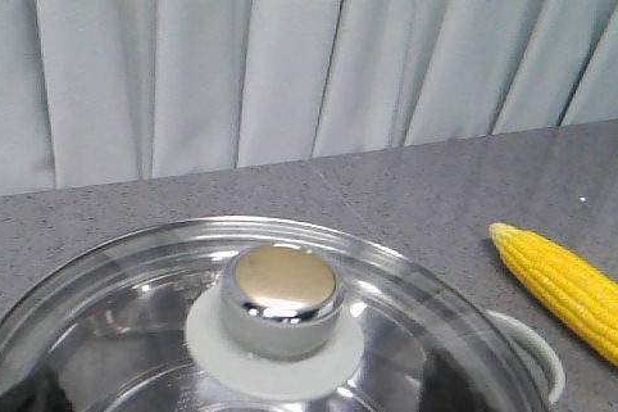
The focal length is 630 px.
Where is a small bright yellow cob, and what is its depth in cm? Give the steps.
Pixel: (607, 315)
Opposite edges: (559, 317), (595, 269)
Apparent size = √((595 - 559)² + (317 - 269)²) = 60 px
Actual size ≈ 4.8 cm
Distance = focal length × actual size / apparent size = 630 × 4.8 / 60 = 50.4 cm
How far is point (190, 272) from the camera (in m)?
0.336
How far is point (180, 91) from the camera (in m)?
0.603
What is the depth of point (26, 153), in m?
0.580
